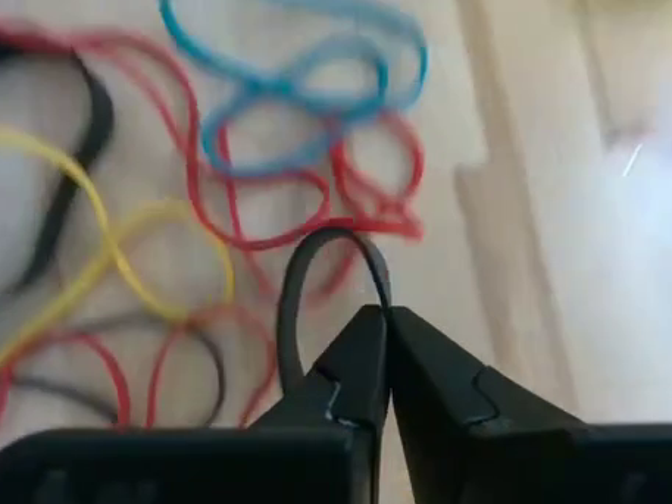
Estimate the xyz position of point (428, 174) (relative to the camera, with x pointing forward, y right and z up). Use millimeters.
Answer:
(150, 29, 24)

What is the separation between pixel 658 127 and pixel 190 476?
0.609ft

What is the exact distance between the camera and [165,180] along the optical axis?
0.140 meters

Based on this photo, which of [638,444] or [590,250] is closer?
[638,444]

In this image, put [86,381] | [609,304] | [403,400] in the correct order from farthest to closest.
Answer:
1. [609,304]
2. [86,381]
3. [403,400]

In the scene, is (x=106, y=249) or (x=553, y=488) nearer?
(x=553, y=488)

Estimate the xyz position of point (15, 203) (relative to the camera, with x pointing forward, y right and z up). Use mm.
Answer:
(134, -89, 13)

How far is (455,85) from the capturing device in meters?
0.153

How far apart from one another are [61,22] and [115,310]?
0.278 ft

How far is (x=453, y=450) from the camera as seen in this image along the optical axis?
0.067m

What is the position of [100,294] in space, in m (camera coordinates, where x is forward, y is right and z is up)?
(0.135, -0.065, -0.012)

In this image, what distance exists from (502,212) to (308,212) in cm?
6.2

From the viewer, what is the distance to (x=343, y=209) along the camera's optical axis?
5.72 inches

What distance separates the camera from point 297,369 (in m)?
0.136

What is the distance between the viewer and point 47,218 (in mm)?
135

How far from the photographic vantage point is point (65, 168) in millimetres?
125

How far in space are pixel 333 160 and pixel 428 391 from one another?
8.7 cm

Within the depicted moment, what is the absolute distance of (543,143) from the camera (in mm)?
156

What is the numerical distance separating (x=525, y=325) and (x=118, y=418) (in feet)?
0.404

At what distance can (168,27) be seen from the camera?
0.470 ft

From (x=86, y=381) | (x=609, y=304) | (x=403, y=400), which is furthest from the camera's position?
(x=609, y=304)

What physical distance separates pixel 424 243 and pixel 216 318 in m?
0.066

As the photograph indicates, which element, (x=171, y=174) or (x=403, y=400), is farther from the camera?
(x=171, y=174)
